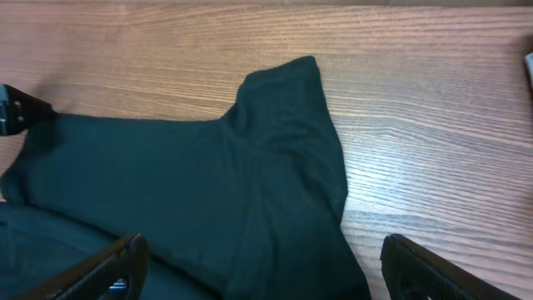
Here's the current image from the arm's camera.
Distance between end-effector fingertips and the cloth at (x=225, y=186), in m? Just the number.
0.252
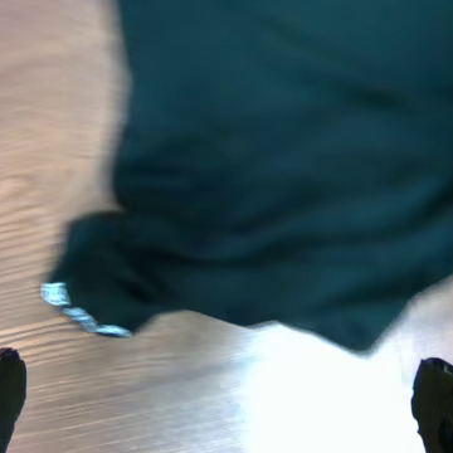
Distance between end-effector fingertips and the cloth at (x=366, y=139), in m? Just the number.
0.284
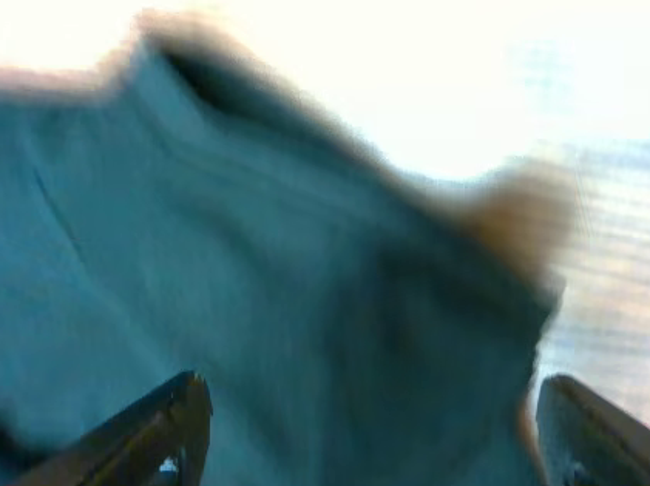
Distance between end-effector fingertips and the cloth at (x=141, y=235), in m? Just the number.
0.119
